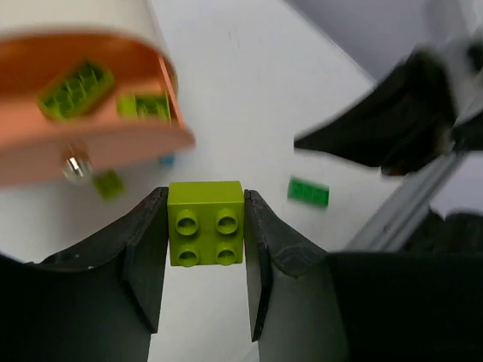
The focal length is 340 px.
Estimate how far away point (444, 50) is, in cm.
19.2
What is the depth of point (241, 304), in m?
0.443
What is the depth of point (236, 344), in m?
0.423
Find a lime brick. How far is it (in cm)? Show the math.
Pixel: (205, 212)
Endpoints: (205, 182), (207, 264)
Size in the image = √((207 − 205)² + (264 − 182)²) = 82 px
Actual size ≈ 3.4 cm
Depth = focal length × actual size / size in the image = 340 × 3.4 / 82 = 14.1 cm
